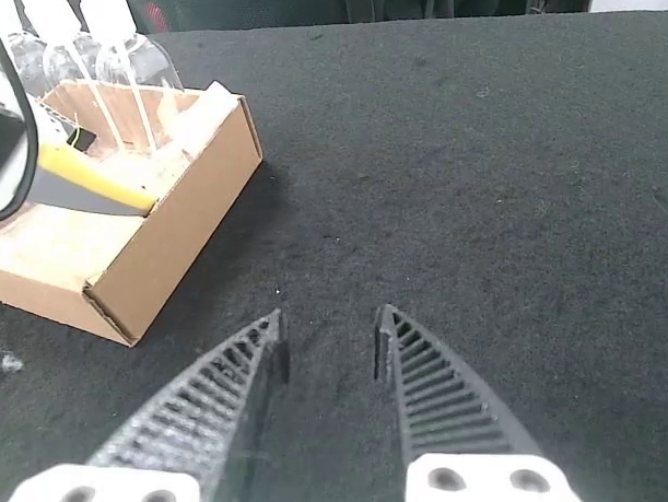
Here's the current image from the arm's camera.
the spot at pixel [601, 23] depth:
38.1 centimeters
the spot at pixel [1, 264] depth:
26.0 centimeters
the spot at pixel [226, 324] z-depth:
27.7 centimeters
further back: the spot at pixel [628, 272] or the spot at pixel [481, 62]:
The spot at pixel [481, 62]
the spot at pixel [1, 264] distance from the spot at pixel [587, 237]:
31.5 centimeters
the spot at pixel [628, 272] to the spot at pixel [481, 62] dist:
20.3 centimeters
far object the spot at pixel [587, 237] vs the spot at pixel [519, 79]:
The spot at pixel [519, 79]
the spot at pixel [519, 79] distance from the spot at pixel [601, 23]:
8.9 centimeters
